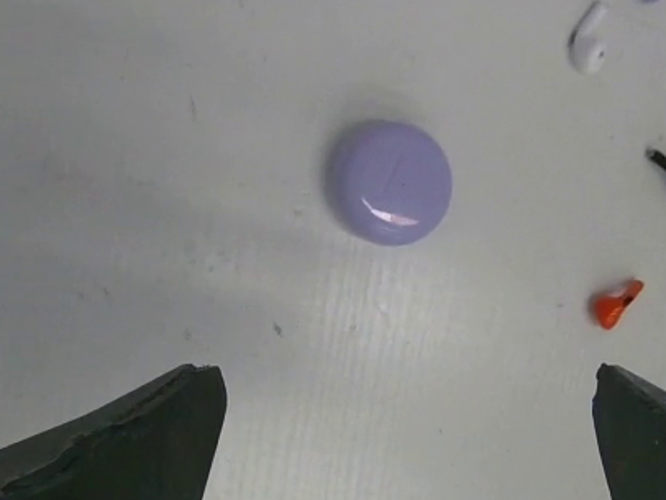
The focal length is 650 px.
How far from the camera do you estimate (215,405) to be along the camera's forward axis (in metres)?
0.150

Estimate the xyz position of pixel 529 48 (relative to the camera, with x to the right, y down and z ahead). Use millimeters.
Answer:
(87, -89, 283)

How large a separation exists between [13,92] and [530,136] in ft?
0.668

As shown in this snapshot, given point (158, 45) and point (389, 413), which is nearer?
point (158, 45)

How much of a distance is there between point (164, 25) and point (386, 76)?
8.6 cm

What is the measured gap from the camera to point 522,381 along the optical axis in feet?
0.965

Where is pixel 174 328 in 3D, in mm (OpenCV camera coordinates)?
(-60, 30, 252)

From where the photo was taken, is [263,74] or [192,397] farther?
[263,74]

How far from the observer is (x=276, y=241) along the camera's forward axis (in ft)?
0.853

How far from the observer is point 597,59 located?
0.286 meters

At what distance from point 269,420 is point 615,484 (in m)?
0.166

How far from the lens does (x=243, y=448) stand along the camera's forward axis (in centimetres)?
26.2

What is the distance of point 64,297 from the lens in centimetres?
24.1

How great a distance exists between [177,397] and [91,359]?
0.134 metres

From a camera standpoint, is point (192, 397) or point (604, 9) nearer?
point (192, 397)

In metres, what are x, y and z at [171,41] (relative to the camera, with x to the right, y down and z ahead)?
(-0.058, -0.075, 0.246)

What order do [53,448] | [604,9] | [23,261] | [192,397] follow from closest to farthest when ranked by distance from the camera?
[53,448]
[192,397]
[23,261]
[604,9]

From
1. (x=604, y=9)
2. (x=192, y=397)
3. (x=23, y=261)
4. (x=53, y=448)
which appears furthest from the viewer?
(x=604, y=9)

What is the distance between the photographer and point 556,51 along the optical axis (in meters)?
0.287

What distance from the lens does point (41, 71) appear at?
236mm

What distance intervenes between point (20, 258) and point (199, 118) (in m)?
0.080

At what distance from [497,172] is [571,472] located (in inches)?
6.10

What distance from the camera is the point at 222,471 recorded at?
0.852ft
